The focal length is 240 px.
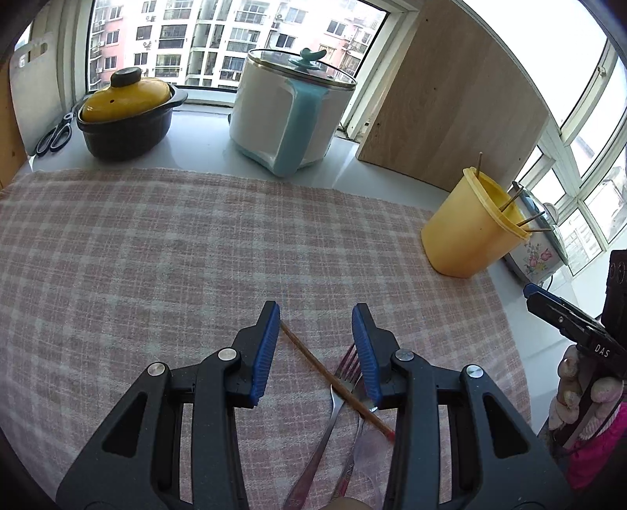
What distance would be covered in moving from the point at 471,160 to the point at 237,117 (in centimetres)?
54.2

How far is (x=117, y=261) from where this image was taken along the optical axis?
0.181 meters

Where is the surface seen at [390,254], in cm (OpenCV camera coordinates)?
(10.5, 0.9, 32.2)

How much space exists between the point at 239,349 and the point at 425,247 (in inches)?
13.41

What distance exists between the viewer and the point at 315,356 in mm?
208

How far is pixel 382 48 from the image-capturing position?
1.123ft

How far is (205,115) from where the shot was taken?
0.379m

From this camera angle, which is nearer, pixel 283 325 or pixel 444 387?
pixel 444 387

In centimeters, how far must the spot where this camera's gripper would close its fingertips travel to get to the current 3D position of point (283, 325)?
9.3

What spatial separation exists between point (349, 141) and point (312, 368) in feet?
1.521

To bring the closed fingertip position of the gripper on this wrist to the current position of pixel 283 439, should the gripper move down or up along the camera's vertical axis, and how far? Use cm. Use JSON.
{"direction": "down", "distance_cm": 12.4}

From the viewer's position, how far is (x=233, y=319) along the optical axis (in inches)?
7.88

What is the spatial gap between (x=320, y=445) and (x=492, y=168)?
723mm

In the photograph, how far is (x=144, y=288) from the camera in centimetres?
18.1

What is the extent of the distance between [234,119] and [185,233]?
0.632 ft

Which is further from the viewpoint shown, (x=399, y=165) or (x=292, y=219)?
(x=399, y=165)

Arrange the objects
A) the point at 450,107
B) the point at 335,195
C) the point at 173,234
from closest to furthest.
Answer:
1. the point at 173,234
2. the point at 335,195
3. the point at 450,107

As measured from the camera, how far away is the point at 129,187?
23.1cm

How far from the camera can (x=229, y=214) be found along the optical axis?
0.265 metres

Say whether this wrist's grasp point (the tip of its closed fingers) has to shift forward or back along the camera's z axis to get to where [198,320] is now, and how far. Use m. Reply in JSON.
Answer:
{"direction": "forward", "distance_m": 0.057}

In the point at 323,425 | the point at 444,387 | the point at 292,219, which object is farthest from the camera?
the point at 292,219

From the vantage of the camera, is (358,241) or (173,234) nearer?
(173,234)

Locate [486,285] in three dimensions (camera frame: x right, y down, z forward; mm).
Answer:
(330, 71, 373)

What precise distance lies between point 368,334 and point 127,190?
1.006ft

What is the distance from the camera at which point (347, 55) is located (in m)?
0.390

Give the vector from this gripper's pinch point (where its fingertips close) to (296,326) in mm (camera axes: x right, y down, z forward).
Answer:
(-17, 39, 88)

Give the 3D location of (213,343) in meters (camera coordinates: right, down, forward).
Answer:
(-0.086, 0.081, 0.181)
